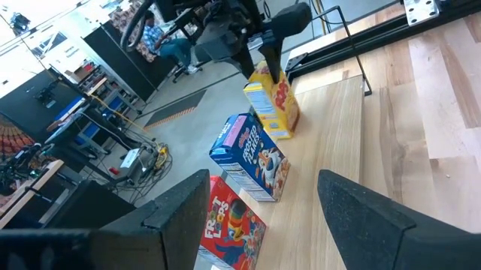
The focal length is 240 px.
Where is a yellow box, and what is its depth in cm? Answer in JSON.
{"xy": [271, 97], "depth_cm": 39.4}
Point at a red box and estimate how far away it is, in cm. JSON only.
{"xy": [231, 241], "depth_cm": 27.9}
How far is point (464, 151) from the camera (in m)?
0.299
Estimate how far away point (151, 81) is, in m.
5.266
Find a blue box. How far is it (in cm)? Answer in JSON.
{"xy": [246, 154], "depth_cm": 31.9}
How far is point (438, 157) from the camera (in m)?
0.312
